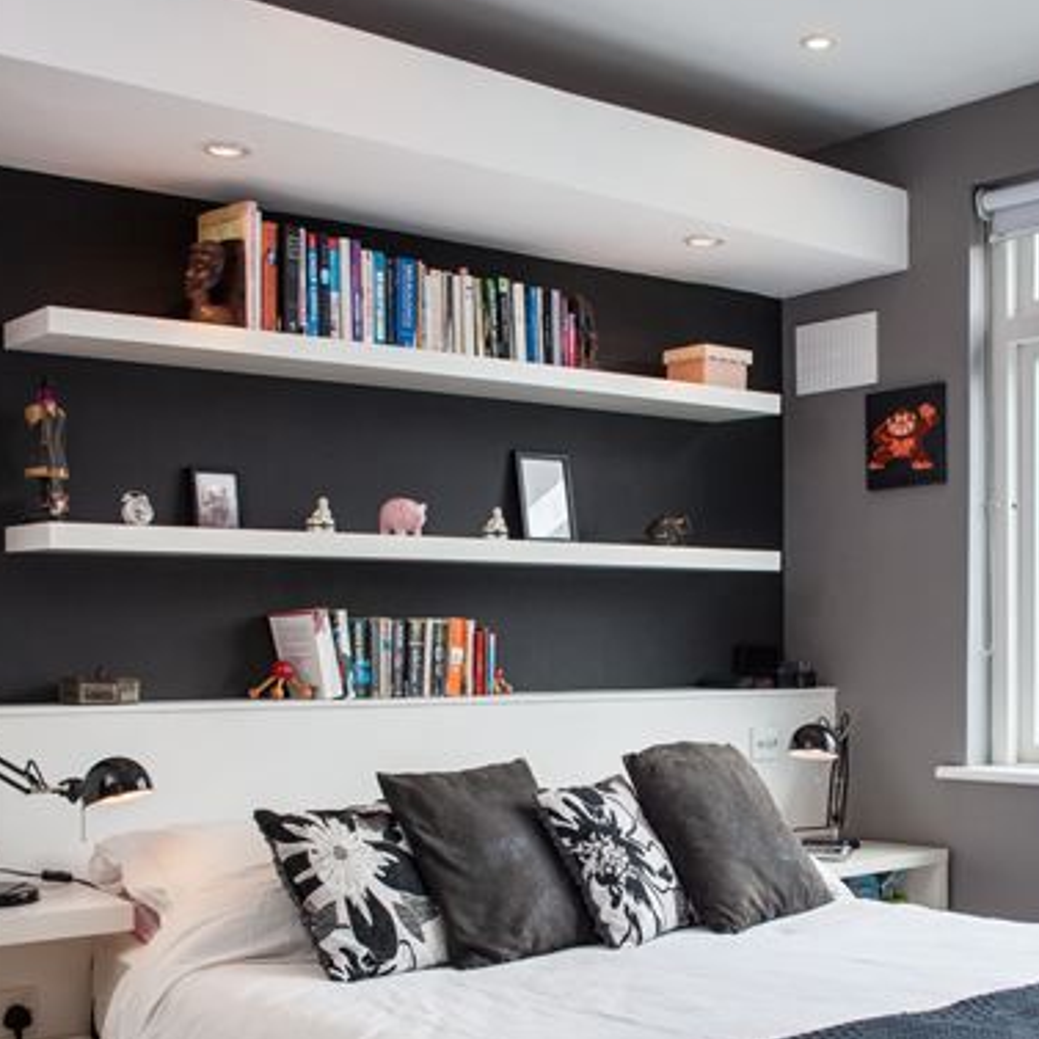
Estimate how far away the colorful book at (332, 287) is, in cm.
385.0
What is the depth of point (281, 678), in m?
3.887
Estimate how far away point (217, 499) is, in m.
3.855
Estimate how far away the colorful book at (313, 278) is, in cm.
381.4
